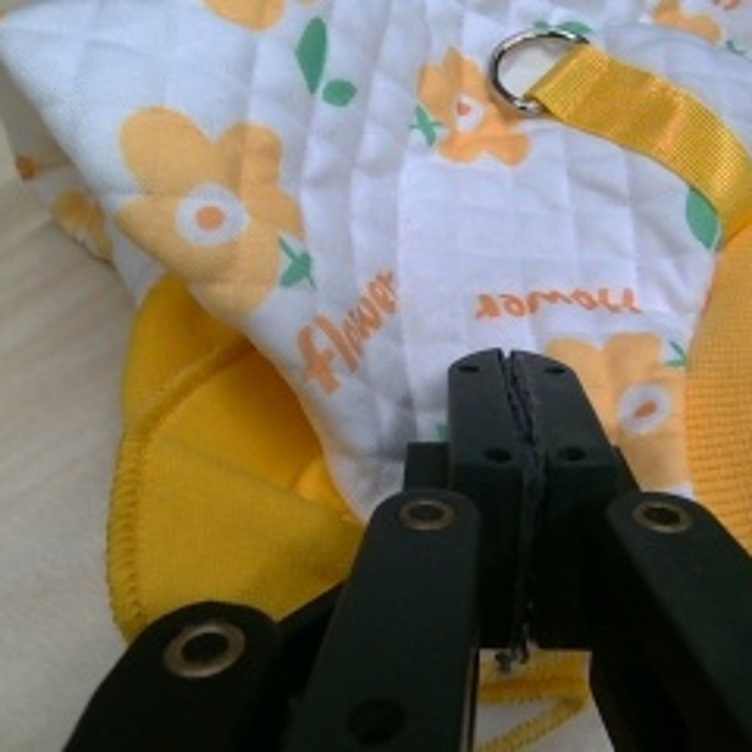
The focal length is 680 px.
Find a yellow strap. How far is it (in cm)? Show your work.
Position in the image: (603, 95)
Opposite edges: (642, 152), (685, 90)
Span in pixels = sqrt((685 - 642)^2 + (152 - 90)^2) = 75 px
Physical span: about 1.5 cm
Distance from the camera = focal length * physical span / span in pixels = 680 * 1.5 / 75 = 13.6 cm
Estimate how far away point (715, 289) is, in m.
0.115
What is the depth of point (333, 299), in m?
0.097
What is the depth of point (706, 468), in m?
0.095
